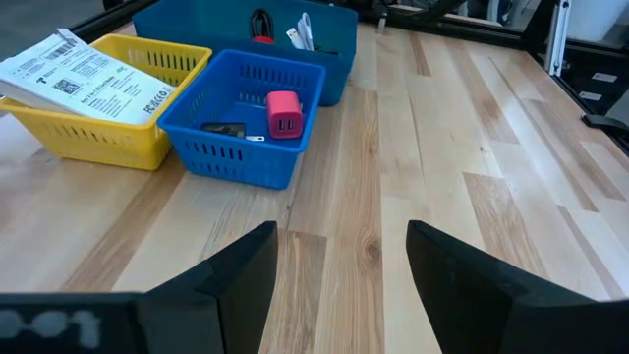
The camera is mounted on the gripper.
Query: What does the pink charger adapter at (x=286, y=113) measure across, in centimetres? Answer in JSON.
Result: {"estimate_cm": 3.3}
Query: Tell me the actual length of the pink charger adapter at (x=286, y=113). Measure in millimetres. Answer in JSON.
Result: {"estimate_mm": 49}
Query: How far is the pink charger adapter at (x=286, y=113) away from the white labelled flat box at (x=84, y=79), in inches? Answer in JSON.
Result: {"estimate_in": 6.6}
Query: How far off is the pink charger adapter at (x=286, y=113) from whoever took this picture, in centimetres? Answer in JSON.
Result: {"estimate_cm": 30.6}
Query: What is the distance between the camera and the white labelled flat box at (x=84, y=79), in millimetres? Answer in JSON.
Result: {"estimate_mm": 256}
